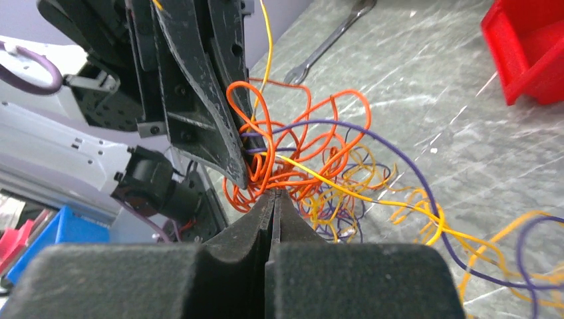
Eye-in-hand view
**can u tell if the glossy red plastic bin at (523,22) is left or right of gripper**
right

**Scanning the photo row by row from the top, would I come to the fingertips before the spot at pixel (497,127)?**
no

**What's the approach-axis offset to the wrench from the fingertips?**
about 0.394 meters

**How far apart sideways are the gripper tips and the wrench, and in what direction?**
right 0.023 meters

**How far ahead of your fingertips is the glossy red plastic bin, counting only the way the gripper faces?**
about 0.220 meters

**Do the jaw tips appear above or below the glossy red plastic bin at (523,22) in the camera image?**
below

